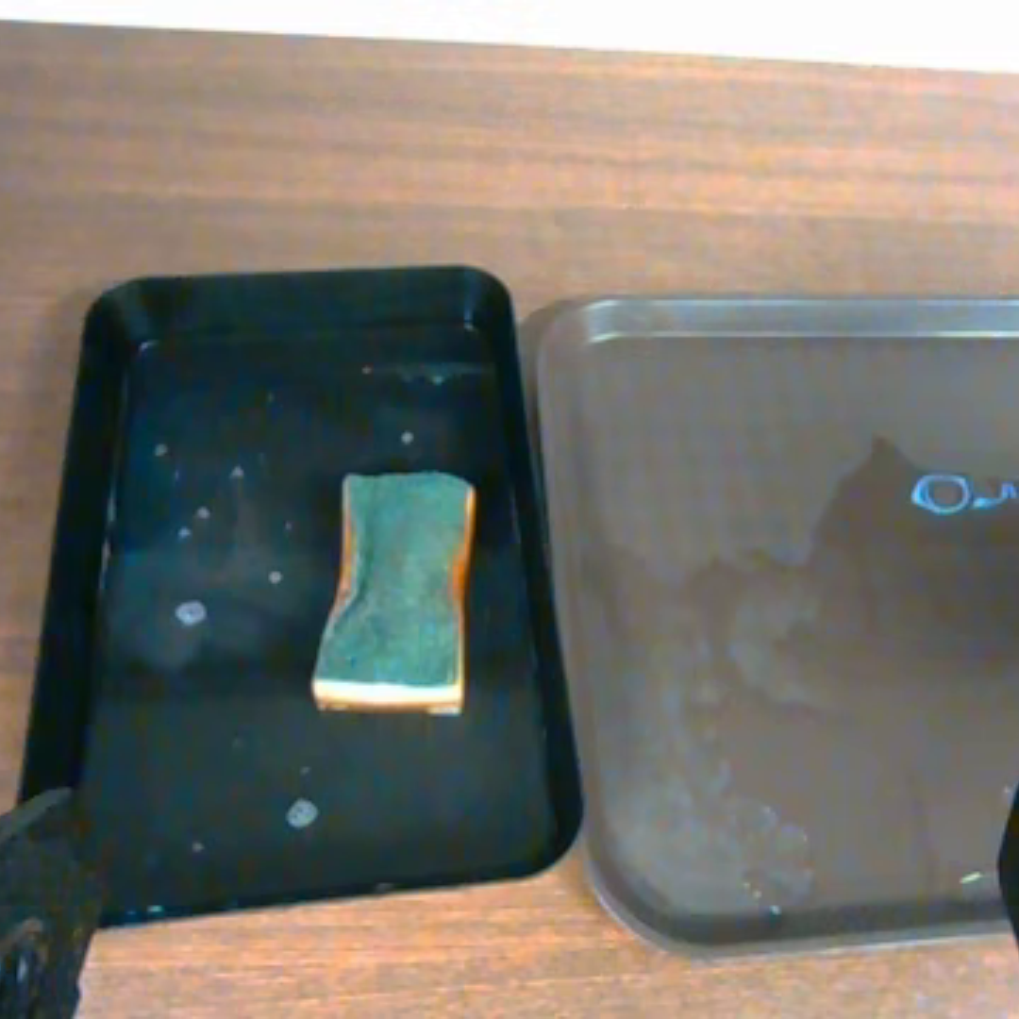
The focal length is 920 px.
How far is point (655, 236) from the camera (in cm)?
50.5
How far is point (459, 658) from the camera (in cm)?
34.7
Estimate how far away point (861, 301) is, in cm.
47.6
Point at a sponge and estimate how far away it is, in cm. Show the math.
Position in the image: (400, 593)
Edge pixels: (386, 711), (402, 474)
Size in pixels = √((402 - 386)² + (711 - 474)²) = 238 px
Real size ≈ 9.6 cm
Depth = focal length · real size / size in pixels = 920 · 9.6 / 238 = 37.1 cm
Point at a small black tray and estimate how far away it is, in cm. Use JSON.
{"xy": [219, 570], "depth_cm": 38.1}
